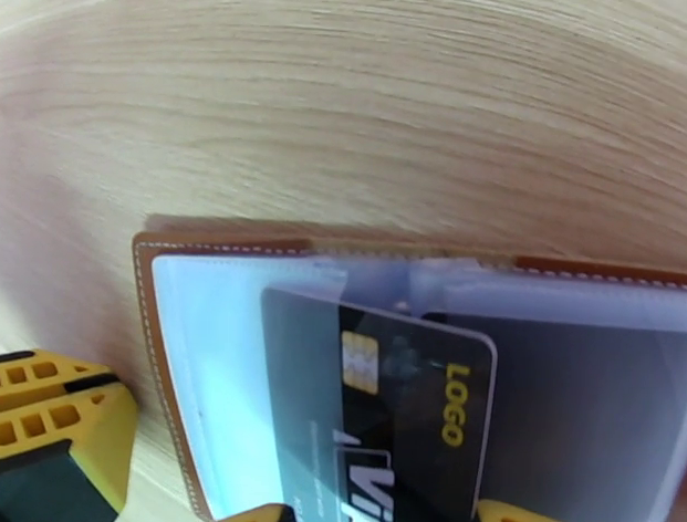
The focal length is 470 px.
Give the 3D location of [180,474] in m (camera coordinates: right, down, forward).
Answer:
(-0.062, 0.078, 0.151)

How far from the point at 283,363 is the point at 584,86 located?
0.274 feet

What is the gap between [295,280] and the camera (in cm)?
9.7

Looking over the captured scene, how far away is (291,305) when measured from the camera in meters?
0.095

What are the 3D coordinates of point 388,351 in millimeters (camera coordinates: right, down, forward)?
(8, 16, 82)

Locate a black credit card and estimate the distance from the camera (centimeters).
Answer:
(391, 442), 8.5 centimeters

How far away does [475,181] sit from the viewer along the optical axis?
85 mm

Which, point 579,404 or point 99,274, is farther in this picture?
point 99,274

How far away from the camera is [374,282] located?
92mm

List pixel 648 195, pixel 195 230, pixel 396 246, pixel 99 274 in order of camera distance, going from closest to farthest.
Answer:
pixel 648 195
pixel 396 246
pixel 195 230
pixel 99 274

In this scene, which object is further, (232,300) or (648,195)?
(232,300)

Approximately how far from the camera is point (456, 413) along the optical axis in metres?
0.076

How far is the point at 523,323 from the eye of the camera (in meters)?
0.082

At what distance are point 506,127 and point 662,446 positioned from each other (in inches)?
2.88

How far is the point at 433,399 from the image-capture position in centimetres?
7.8

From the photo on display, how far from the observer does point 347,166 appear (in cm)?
9.6

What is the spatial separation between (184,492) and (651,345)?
0.531 feet

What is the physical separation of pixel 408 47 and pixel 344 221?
0.039 metres
